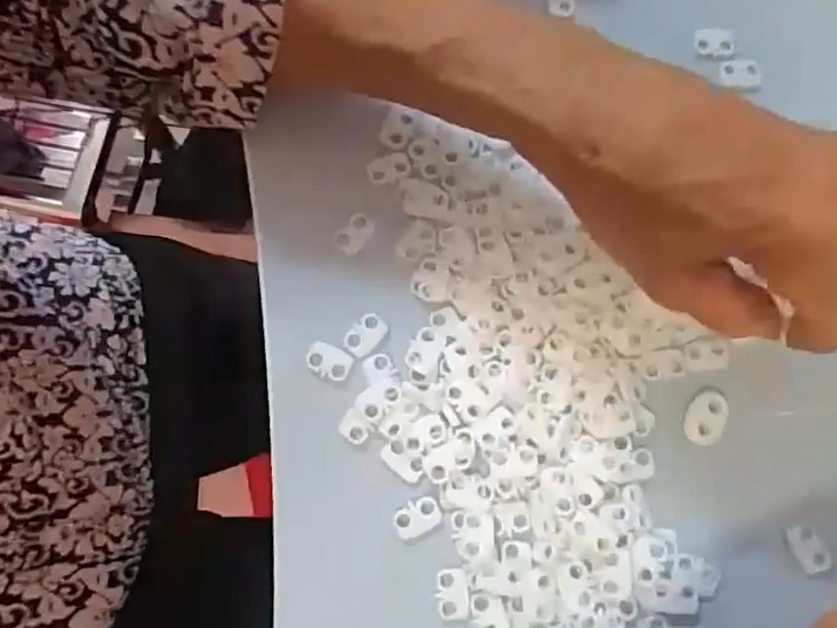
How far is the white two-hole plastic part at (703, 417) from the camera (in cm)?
27.8
